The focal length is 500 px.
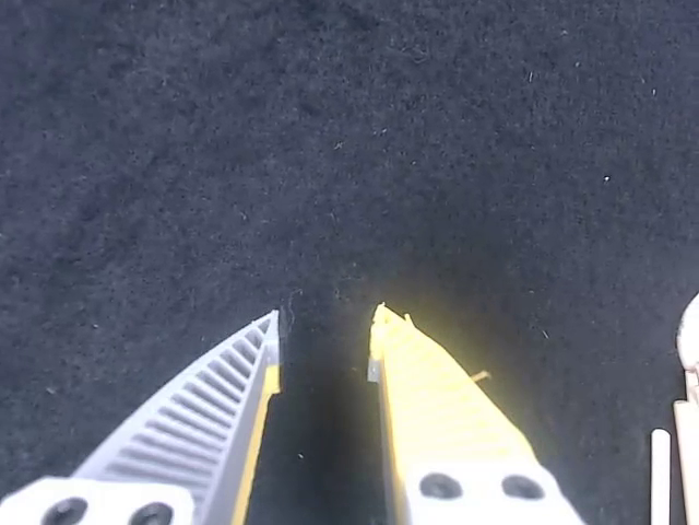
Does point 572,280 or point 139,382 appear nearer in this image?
point 139,382

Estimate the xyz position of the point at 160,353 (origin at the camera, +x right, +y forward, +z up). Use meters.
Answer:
(-0.047, 0.133, -0.026)

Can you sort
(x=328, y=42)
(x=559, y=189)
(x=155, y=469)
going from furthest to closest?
(x=559, y=189)
(x=328, y=42)
(x=155, y=469)

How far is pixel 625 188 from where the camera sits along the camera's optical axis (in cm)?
17.9

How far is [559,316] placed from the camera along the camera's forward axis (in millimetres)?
171

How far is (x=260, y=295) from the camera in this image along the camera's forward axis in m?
0.141

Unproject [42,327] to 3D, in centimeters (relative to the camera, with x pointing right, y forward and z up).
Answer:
(-7.4, 12.5, -1.8)

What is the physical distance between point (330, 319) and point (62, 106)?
0.297ft

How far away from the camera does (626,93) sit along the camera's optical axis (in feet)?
0.589

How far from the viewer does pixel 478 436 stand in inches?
3.47

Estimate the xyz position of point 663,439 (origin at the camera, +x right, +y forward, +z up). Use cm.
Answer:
(12.1, 18.4, -6.8)

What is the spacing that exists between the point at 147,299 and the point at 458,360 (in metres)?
0.095

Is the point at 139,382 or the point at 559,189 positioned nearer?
the point at 139,382

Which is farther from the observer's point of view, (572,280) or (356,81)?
(572,280)

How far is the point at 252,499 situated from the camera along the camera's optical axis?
13.9 centimetres

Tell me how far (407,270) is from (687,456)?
13.5cm

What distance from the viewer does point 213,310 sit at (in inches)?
5.39

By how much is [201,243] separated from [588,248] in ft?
0.428

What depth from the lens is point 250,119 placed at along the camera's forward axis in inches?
5.51

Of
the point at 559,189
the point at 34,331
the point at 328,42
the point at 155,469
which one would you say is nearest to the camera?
the point at 155,469

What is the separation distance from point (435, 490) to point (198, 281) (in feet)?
0.274

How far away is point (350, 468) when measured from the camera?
0.148m
